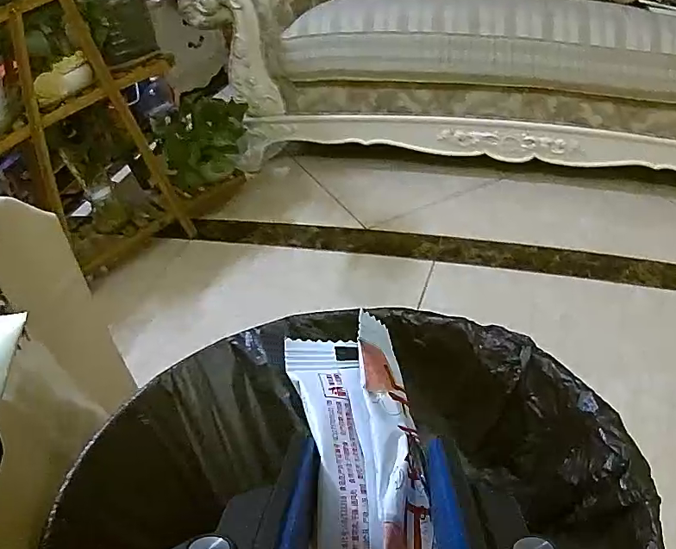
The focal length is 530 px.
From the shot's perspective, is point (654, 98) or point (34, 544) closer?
point (34, 544)

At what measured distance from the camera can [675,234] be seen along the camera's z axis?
114.3cm

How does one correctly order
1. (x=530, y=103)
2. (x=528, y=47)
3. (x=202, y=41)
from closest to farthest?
(x=528, y=47) → (x=530, y=103) → (x=202, y=41)

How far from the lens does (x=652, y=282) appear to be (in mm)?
1037

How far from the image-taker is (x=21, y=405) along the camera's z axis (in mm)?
244

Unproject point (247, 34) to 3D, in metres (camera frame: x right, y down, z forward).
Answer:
(-0.263, -0.689, 1.399)

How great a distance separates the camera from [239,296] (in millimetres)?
1210

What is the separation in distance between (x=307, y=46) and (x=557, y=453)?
1.337m

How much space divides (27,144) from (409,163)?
105.9 cm

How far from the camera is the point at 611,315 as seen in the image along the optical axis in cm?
98.2

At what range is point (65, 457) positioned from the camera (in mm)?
260

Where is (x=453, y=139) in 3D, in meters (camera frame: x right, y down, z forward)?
(0.308, -0.372, 1.395)

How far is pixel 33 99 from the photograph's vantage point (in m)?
1.004

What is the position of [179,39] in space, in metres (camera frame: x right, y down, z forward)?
(-0.724, -1.072, 2.178)

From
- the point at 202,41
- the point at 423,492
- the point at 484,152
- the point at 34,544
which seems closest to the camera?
the point at 423,492

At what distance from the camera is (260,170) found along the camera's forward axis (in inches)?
65.03

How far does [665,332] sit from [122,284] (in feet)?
4.222

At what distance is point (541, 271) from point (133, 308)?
96.2cm

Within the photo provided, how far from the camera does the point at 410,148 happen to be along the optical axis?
1.460m

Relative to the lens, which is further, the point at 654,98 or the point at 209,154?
the point at 209,154

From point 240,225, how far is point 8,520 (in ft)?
4.223

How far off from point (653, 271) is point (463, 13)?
781mm

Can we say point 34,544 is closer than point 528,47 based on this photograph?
Yes
